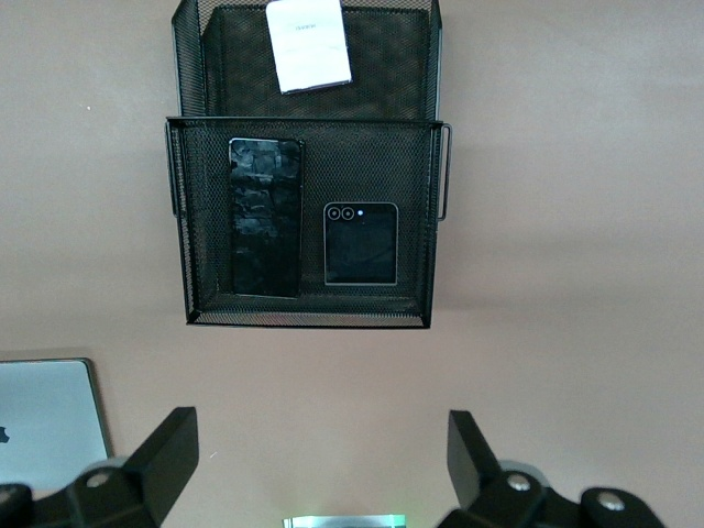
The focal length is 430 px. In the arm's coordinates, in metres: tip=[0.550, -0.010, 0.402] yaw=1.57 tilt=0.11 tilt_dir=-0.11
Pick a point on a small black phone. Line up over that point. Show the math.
Small black phone: pixel (360, 244)
Going straight down, the gripper lands at: (344, 264)
Offset right in the image ≈ 0.016 m
Offset up in the image ≈ 0.020 m
Image right, in the arm's axes = (cos(yaw), sin(yaw)) = (cos(1.57), sin(1.57)) = (0.001, 1.000)
Image up, in the arm's axes = (-sin(yaw), cos(yaw)) = (-1.000, 0.001)
Move = offset right × image right + offset up × image up = 0.016 × (0.001, 1.000) + 0.020 × (-1.000, 0.001) = (-0.020, 0.016) m
Goal = tip + move = (0.550, -0.010) + (-0.020, 0.016) = (0.530, 0.006) m
Distance to move = √((-0.020)² + 0.016²) = 0.026 m
Already lined up (within 0.02 m)? 0.026 ≥ 0.02, so no
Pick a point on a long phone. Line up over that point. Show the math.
Long phone: pixel (265, 216)
Going straight down, the gripper lands at: (344, 264)
Offset right in the image ≈ -0.076 m
Offset up in the image ≈ 0.049 m
Image right, in the arm's axes = (cos(yaw), sin(yaw)) = (cos(1.57), sin(1.57)) = (0.001, 1.000)
Image up, in the arm's axes = (-sin(yaw), cos(yaw)) = (-1.000, 0.001)
Move = offset right × image right + offset up × image up = -0.076 × (0.001, 1.000) + 0.049 × (-1.000, 0.001) = (-0.049, -0.076) m
Goal = tip + move = (0.550, -0.010) + (-0.049, -0.076) = (0.501, -0.086) m
Distance to move = √((-0.049)² + (-0.076)²) = 0.090 m
Already lined up (within 0.02 m)? 0.090 ≥ 0.02, so no
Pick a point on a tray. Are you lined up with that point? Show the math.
Tray: pixel (309, 318)
Going straight down, the gripper lands at: (344, 264)
Offset right in the image ≈ -0.036 m
Offset up in the image ≈ -0.056 m
Image right, in the arm's axes = (cos(yaw), sin(yaw)) = (cos(1.57), sin(1.57)) = (0.001, 1.000)
Image up, in the arm's axes = (-sin(yaw), cos(yaw)) = (-1.000, 0.001)
Move = offset right × image right + offset up × image up = -0.036 × (0.001, 1.000) + (-0.056) × (-1.000, 0.001) = (0.056, -0.036) m
Goal = tip + move = (0.550, -0.010) + (0.056, -0.036) = (0.606, -0.046) m
Distance to move = √(0.056² + (-0.036)²) = 0.067 m
Lined up (within 0.02 m)? 0.067 ≥ 0.02, so no
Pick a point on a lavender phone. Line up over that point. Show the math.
Lavender phone: pixel (309, 45)
Going straight down, the gripper lands at: (344, 264)
Offset right in the image ≈ -0.033 m
Offset up in the image ≈ 0.215 m
Image right, in the arm's axes = (cos(yaw), sin(yaw)) = (cos(1.57), sin(1.57)) = (0.001, 1.000)
Image up, in the arm's axes = (-sin(yaw), cos(yaw)) = (-1.000, 0.001)
Move = offset right × image right + offset up × image up = -0.033 × (0.001, 1.000) + 0.215 × (-1.000, 0.001) = (-0.215, -0.033) m
Goal = tip + move = (0.550, -0.010) + (-0.215, -0.033) = (0.335, -0.043) m
Distance to move = √((-0.215)² + (-0.033)²) = 0.218 m
Already lined up (within 0.02 m)? 0.218 ≥ 0.02, so no
